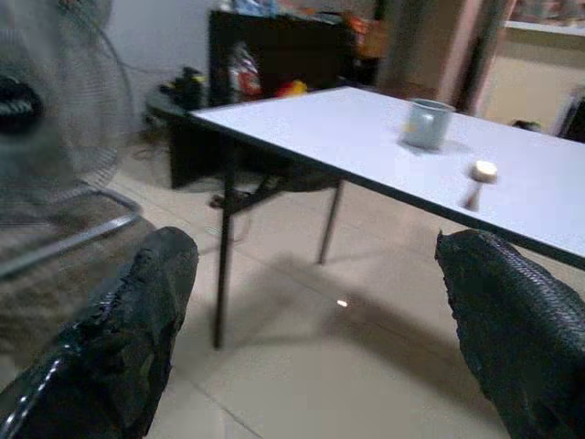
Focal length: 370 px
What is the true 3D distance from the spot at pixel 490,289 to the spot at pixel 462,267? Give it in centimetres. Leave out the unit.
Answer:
1.2
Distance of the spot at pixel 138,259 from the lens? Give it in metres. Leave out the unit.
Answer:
0.077
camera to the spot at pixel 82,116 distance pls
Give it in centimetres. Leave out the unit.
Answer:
71.8
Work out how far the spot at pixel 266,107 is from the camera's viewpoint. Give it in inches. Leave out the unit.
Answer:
33.0
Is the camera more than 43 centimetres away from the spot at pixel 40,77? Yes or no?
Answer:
yes
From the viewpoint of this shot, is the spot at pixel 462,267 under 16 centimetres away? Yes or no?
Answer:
yes
